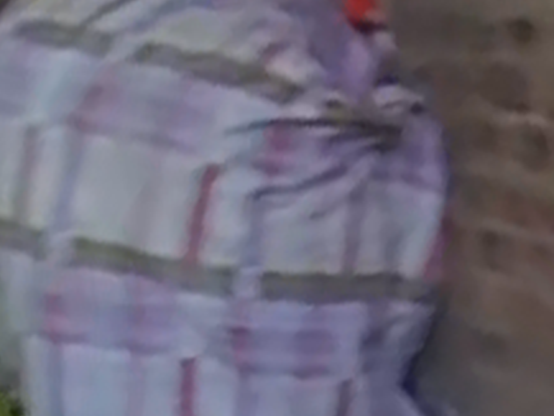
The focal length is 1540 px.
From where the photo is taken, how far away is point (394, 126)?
1.585 meters

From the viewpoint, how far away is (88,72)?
4.773ft

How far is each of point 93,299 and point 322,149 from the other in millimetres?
263

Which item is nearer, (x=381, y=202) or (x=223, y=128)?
(x=223, y=128)

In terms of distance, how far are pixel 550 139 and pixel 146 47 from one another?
385mm

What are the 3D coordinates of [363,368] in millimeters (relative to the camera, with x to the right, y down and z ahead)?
(88, 163, 1548)

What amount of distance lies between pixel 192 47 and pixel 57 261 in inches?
9.54

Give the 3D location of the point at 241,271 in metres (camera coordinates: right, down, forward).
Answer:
(-0.034, 0.061, 1.463)

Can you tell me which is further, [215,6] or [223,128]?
[215,6]

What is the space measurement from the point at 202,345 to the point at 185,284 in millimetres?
70

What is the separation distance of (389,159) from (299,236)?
0.517ft

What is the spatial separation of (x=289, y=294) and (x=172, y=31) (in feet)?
0.892

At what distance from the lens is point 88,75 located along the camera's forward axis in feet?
4.761

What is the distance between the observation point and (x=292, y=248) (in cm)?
147.8

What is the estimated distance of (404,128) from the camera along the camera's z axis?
157.8cm

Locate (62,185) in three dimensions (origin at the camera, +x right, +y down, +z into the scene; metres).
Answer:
(-0.201, -0.021, 1.459)

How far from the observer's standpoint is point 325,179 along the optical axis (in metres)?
1.456

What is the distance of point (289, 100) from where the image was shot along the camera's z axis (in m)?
1.424

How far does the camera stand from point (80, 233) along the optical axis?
146.5 cm

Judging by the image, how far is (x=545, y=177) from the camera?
1.431 metres
